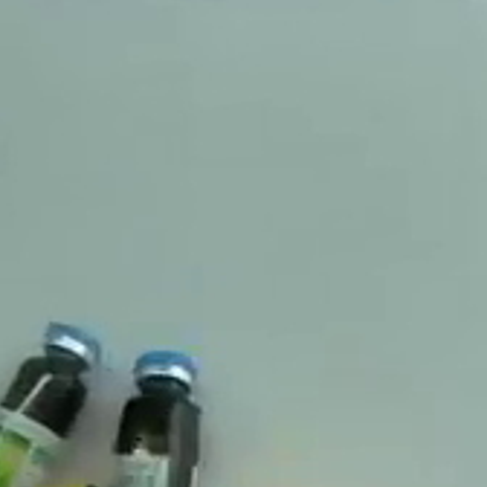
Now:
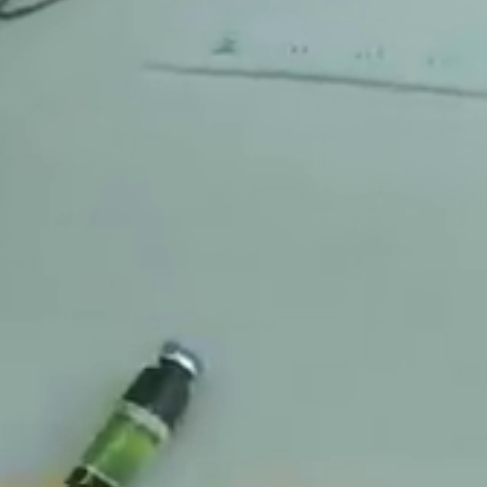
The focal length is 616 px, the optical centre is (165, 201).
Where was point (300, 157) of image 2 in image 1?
[231, 70]
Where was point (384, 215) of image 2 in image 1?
[341, 129]
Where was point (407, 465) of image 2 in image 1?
[411, 449]
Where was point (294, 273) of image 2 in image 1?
[238, 212]
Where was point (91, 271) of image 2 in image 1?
out of view
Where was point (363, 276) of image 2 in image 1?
[326, 207]
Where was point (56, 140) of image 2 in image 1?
out of view
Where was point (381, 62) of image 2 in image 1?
out of view
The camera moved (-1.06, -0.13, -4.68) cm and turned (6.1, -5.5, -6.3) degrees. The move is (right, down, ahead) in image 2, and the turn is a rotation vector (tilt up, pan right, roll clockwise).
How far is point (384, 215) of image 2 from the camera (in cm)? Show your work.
Match in image 1: (341, 129)
Lens distortion: too large to triangulate
Depth by eye: about 23.7 cm
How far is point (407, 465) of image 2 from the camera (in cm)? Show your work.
Match in image 1: (411, 449)
Lens distortion: too large to triangulate
Depth by eye: about 16.0 cm
